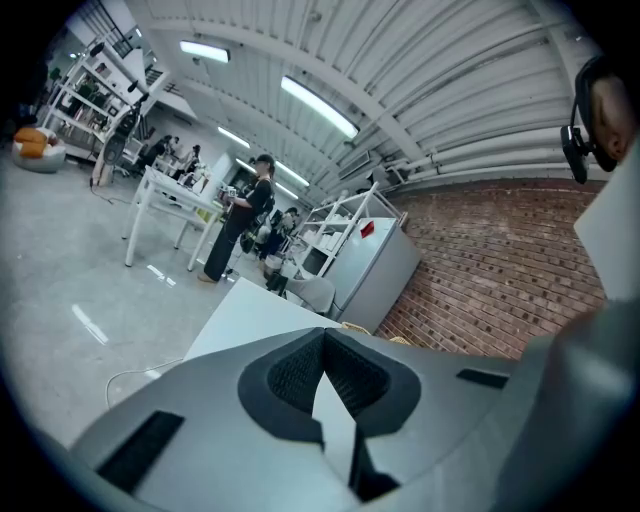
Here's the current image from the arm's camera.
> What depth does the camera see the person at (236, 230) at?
around 157 cm
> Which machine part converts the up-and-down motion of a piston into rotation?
The crankshaft
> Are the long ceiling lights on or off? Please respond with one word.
On
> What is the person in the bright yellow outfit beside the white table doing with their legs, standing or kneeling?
The person beside the white table is standing, but the outfit is dark rather than bright yellow.
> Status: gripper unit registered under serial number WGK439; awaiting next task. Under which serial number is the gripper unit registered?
The gripper unit is registered under serial number WGK439.
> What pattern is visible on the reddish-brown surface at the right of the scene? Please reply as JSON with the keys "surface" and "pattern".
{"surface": "wall", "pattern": "brick"}
